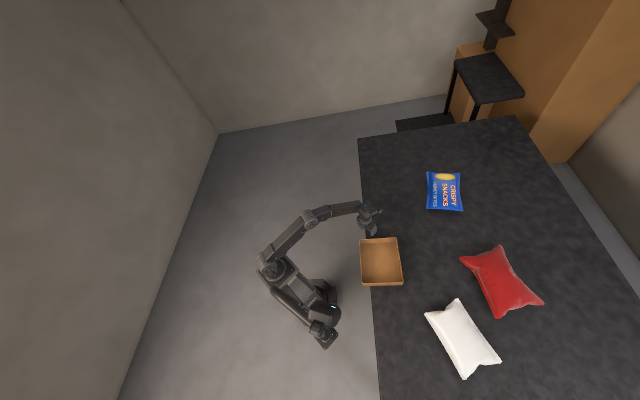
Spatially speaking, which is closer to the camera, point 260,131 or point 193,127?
point 193,127

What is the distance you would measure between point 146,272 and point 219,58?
2.52 meters

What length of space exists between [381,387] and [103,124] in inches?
113.75

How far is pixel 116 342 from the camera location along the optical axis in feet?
6.70

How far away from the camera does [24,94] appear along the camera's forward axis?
1.64 m

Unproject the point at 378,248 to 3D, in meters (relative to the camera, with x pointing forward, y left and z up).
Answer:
(1.434, -0.354, -0.293)

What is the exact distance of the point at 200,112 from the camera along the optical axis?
11.268ft

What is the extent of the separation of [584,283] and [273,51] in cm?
322.3

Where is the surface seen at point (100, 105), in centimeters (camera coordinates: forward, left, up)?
(211.5, 195.7, 84.3)

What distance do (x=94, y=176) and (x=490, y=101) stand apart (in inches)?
134.99

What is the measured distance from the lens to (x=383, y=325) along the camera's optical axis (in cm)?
121.3

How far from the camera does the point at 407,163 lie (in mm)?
1737

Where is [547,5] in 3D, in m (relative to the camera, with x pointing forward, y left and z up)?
(1.657, -1.589, 1.359)

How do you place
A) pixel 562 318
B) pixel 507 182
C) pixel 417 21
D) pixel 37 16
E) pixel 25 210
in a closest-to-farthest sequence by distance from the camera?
pixel 562 318
pixel 507 182
pixel 25 210
pixel 37 16
pixel 417 21

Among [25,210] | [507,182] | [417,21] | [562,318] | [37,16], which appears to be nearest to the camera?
[562,318]

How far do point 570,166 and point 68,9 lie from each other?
15.017 feet

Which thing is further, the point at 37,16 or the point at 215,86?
the point at 215,86

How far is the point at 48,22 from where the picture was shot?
181.2 centimetres

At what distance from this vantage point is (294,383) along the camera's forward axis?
177.8 cm

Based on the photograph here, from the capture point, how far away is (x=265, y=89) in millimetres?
3154

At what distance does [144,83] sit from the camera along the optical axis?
8.456 ft

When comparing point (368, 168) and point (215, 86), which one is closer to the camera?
point (368, 168)

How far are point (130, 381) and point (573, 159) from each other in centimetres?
440.1
